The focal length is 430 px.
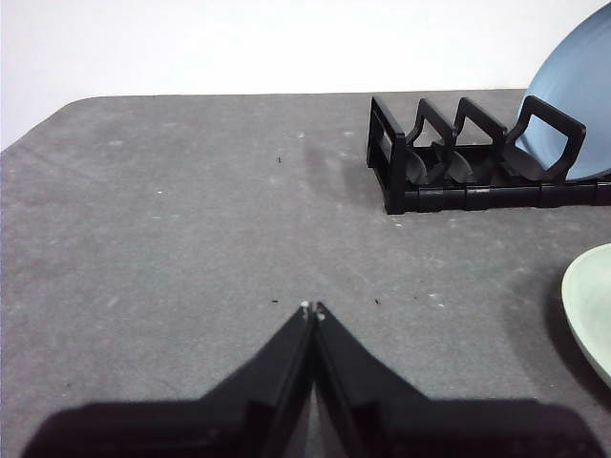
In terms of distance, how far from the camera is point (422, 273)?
1.095ft

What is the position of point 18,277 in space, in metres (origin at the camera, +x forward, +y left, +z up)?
(0.330, 0.223, -0.036)

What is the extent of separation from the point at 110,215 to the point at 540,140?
455 mm

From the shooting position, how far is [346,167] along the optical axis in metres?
0.495

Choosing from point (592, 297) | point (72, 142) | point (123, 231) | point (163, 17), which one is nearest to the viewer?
point (592, 297)

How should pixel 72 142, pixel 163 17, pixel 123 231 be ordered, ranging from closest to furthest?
pixel 123 231 → pixel 72 142 → pixel 163 17

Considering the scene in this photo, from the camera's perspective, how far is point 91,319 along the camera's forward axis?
0.293 meters

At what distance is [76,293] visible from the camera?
1.030 feet

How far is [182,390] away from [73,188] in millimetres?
298

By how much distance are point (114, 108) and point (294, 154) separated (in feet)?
1.101

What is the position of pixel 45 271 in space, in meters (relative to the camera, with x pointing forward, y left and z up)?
(0.335, 0.206, -0.032)

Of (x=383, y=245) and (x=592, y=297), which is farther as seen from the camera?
(x=383, y=245)

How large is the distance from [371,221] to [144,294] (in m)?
0.202

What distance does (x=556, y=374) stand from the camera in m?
0.256

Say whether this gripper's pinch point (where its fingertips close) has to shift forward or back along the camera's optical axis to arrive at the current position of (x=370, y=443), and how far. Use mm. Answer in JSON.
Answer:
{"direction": "back", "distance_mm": 73}

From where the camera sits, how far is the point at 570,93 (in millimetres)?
469

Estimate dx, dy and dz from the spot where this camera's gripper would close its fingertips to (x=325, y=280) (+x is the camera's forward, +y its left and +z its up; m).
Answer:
(0.194, -0.009, -0.011)

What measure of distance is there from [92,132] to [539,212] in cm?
55.4

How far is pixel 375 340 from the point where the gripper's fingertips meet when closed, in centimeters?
15.7

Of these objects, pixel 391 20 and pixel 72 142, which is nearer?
pixel 72 142

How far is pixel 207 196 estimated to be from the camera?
437 millimetres

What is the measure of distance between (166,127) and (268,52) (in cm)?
22.9

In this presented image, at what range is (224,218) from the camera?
1.316 feet

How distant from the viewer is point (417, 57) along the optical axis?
733mm

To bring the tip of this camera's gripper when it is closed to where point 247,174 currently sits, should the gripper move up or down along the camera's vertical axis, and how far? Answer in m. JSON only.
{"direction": "up", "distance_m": 0.089}

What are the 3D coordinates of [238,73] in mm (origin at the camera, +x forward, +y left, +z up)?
(731, 125, 262)

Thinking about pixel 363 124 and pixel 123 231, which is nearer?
pixel 123 231
